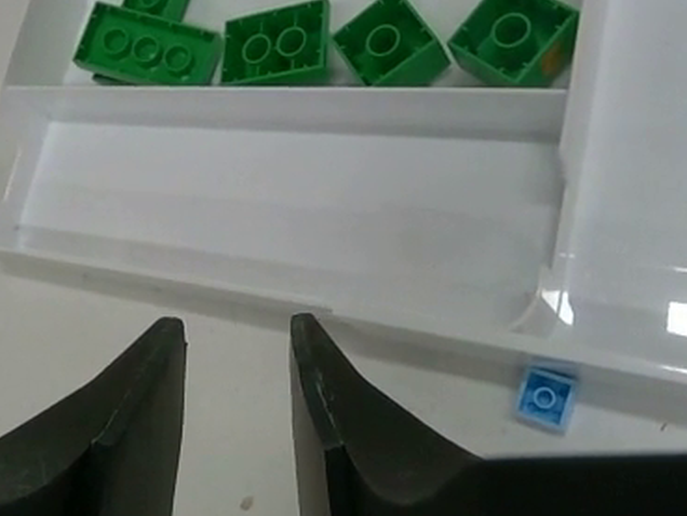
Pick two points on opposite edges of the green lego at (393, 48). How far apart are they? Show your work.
True size ≈ 3.1 cm
Endpoints: (360, 75), (426, 24)
Size in pixels = sqrt((426 - 360)^2 + (75 - 24)^2) = 83 px
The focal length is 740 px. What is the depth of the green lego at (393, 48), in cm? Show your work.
Depth = focal length * true size / size in pixels = 740 * 3.1 / 83 = 27.6 cm
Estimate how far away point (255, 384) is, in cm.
28.8
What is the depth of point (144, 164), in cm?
34.3
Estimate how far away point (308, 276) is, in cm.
28.7
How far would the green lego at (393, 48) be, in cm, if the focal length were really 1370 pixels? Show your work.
Depth = focal length * true size / size in pixels = 1370 * 3.1 / 83 = 51.2 cm
